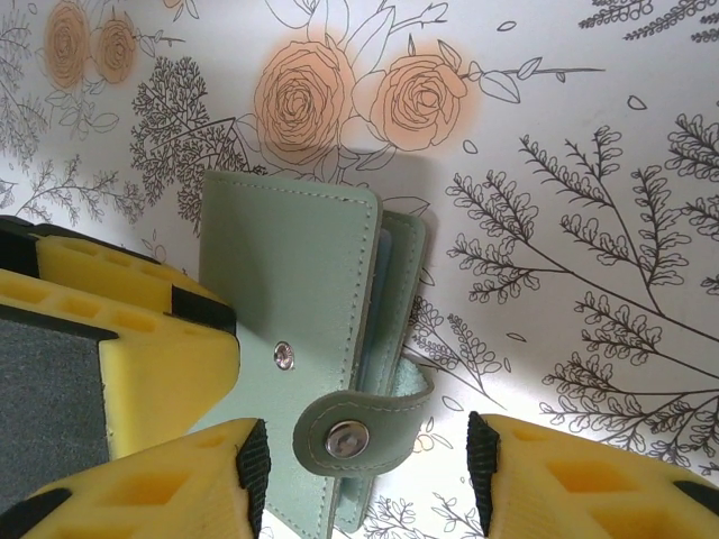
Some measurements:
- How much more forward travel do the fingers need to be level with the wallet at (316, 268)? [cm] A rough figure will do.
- 4 centimetres
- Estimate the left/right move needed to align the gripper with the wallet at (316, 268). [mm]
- 14 millimetres left
